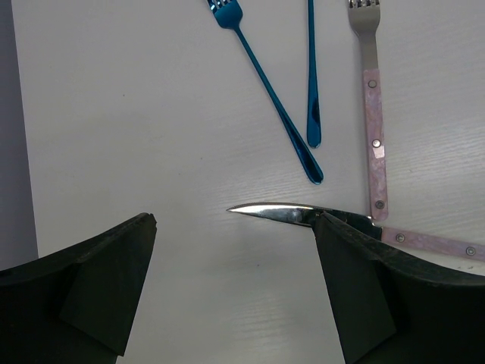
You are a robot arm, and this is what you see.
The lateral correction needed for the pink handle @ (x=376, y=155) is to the right.
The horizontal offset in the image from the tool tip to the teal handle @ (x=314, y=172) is 61 mm right.
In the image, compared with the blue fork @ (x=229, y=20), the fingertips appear lower.
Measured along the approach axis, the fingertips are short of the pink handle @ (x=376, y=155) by 76 mm.
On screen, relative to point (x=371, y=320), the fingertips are higher.
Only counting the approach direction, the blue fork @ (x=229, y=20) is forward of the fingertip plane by 194 mm.
